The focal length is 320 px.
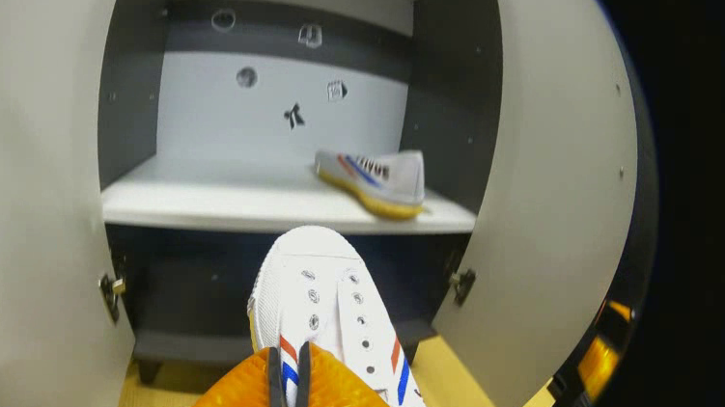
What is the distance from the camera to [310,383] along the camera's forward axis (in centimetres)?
9.2

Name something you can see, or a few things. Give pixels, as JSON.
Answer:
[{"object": "shoe cabinet", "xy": [289, 207]}]

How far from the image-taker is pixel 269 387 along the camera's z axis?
3.42 inches

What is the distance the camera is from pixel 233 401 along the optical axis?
0.076 meters

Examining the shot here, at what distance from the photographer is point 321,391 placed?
8.9 centimetres
